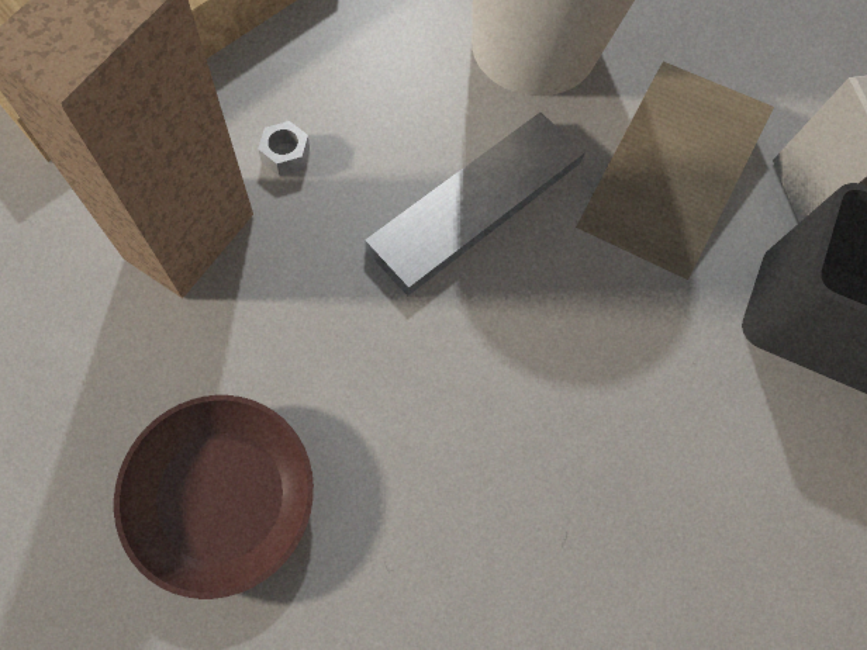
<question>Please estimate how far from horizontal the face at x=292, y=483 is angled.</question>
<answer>39 degrees</answer>
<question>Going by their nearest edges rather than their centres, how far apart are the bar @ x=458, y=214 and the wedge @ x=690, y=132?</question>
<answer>11 millimetres</answer>
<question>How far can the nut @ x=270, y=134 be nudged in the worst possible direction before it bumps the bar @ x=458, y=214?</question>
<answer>47 millimetres</answer>
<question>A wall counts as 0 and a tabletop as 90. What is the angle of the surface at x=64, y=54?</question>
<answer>90 degrees</answer>
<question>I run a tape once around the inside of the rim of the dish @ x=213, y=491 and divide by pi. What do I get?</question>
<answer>65 millimetres</answer>
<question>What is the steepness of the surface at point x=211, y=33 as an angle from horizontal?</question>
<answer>90 degrees</answer>
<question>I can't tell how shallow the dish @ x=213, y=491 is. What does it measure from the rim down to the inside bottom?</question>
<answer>10 millimetres</answer>
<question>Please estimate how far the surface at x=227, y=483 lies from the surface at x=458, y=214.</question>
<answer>139 millimetres</answer>
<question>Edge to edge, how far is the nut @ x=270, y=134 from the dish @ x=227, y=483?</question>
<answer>102 millimetres</answer>
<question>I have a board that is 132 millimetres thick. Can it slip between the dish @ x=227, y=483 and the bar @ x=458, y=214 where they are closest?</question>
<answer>No</answer>
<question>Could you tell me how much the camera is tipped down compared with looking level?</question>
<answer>69 degrees</answer>
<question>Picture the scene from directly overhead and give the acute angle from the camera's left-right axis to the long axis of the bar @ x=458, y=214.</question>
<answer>41 degrees</answer>
